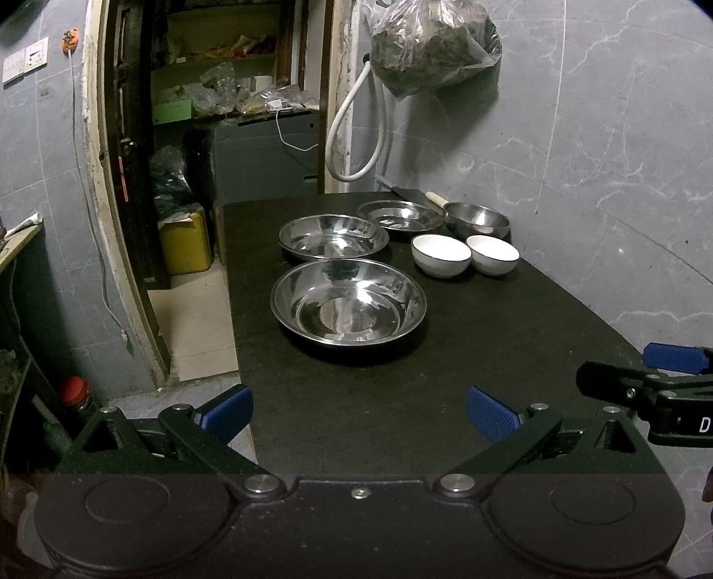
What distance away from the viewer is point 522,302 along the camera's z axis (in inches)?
16.86

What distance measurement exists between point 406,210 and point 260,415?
50.5 cm

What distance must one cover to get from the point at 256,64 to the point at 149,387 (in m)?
1.923

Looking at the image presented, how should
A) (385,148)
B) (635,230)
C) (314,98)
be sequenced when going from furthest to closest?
(314,98)
(385,148)
(635,230)

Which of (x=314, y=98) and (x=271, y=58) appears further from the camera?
(x=271, y=58)

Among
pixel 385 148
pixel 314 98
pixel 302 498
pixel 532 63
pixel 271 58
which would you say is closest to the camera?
pixel 302 498

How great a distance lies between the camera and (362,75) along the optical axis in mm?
757

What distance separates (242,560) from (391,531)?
25mm

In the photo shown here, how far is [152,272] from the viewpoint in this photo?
5.252 feet

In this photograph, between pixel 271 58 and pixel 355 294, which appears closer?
pixel 355 294

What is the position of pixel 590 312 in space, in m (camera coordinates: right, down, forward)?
(0.349, 0.010, 0.422)

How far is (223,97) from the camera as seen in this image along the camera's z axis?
162.7 centimetres

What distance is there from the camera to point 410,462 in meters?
0.230

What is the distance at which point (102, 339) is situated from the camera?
2.986 ft

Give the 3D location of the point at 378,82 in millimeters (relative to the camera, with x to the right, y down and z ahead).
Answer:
(52, -663, 827)

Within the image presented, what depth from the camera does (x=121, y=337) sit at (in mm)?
949

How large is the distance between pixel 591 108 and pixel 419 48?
1.054 ft

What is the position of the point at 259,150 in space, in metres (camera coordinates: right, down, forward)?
(-0.403, -0.619, 1.184)

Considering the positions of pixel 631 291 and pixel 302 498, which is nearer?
pixel 302 498

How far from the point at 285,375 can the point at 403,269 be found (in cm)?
24.9

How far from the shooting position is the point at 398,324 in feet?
1.138

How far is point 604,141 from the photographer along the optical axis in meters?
0.342

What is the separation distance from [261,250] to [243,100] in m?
1.774
